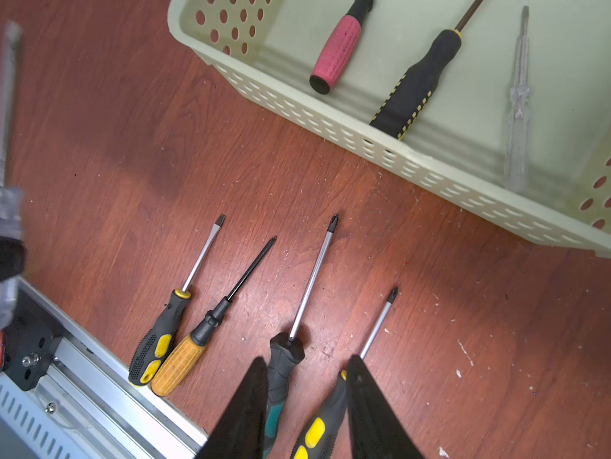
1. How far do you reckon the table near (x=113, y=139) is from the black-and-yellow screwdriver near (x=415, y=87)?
29.2 cm
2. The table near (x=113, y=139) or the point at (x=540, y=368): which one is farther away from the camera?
the table near (x=113, y=139)
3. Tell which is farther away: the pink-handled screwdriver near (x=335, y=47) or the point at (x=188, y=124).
the point at (x=188, y=124)
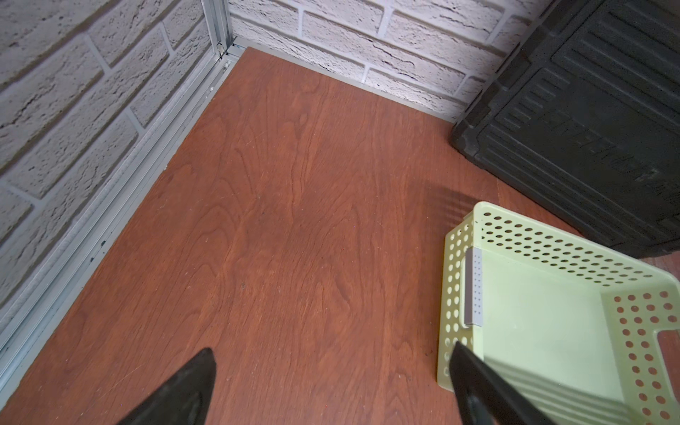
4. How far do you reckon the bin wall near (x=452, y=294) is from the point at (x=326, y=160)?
25.4 cm
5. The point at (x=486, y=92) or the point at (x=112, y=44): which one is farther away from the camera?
the point at (x=486, y=92)
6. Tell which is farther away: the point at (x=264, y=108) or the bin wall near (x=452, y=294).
the point at (x=264, y=108)
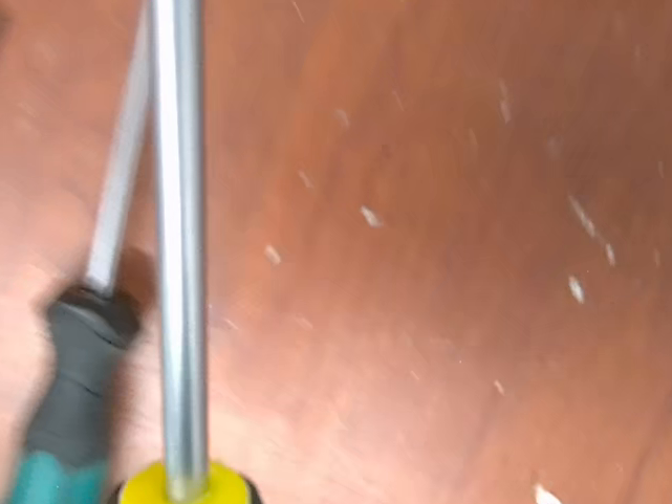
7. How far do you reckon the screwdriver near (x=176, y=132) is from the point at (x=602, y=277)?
16.9 cm
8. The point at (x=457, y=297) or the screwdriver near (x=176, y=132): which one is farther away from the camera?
the point at (x=457, y=297)
